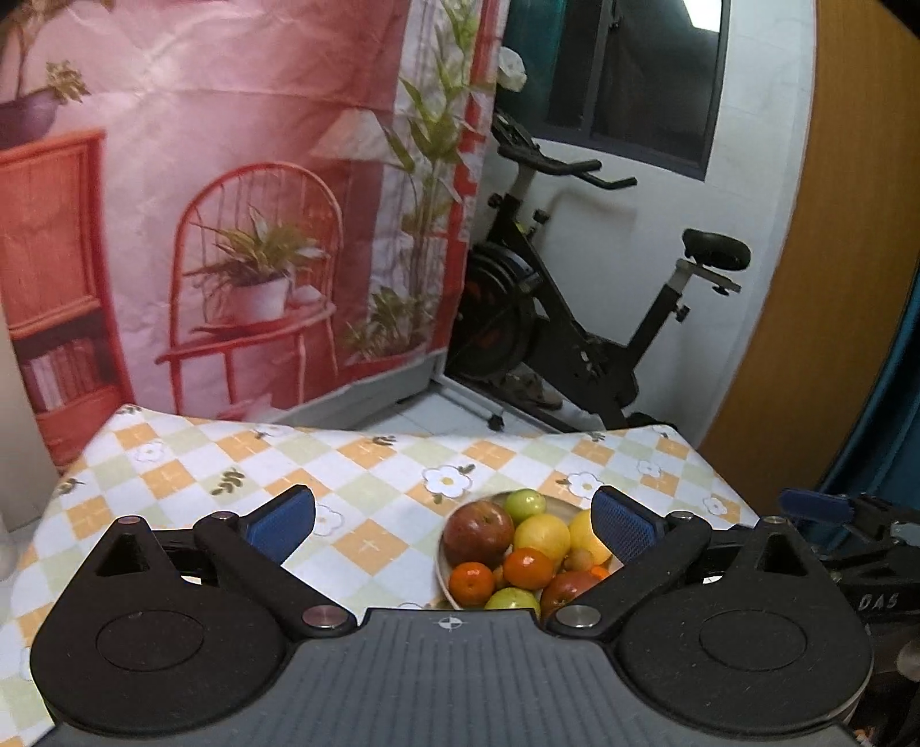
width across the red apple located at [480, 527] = 0.06 metres.
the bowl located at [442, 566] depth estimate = 0.37 metres.
